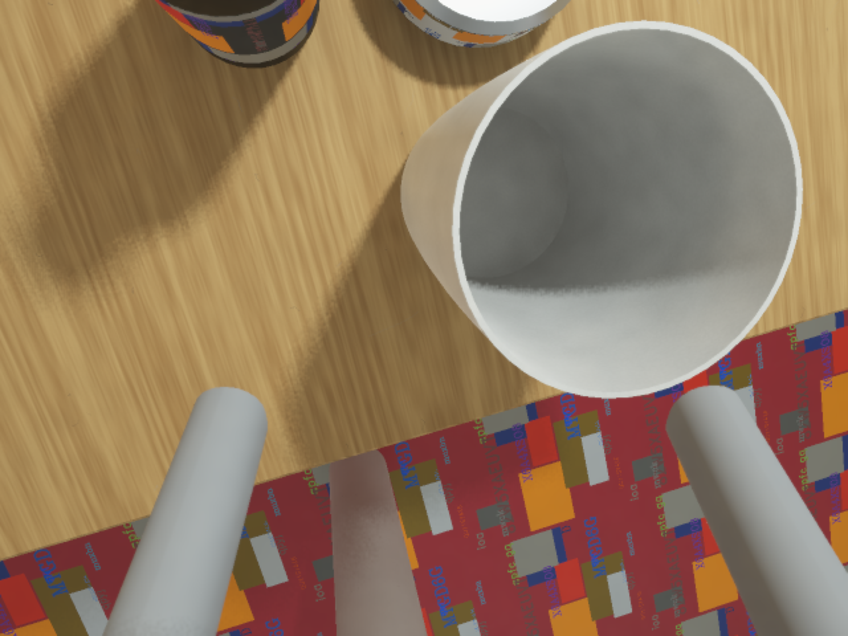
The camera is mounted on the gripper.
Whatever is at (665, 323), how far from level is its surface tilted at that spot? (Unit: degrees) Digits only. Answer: 89
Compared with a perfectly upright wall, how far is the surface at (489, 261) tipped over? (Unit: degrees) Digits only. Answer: 90
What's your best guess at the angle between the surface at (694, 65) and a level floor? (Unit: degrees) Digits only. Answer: 90
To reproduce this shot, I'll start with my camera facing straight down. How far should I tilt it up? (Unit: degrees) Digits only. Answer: 17
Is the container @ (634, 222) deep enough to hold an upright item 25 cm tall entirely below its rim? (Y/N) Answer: N
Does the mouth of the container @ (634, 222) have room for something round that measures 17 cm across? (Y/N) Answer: N
